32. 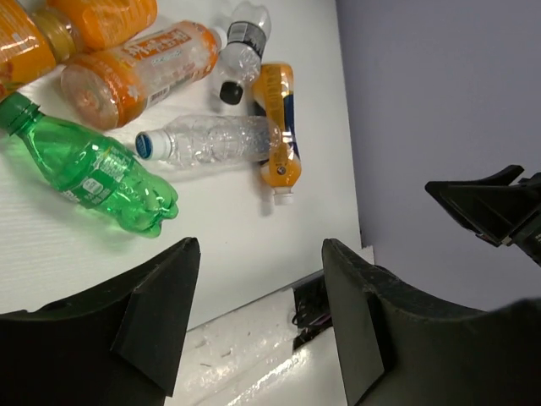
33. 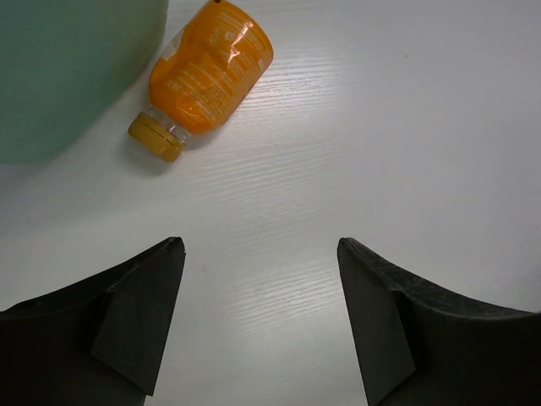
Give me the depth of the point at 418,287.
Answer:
9 cm.
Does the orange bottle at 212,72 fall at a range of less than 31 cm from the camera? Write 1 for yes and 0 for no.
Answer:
1
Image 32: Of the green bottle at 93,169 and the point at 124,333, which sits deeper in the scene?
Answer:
The green bottle at 93,169.
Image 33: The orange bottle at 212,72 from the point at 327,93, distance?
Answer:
13 cm.
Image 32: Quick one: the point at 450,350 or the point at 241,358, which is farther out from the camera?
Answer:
The point at 241,358.
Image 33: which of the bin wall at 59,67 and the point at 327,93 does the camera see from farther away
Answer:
The point at 327,93.
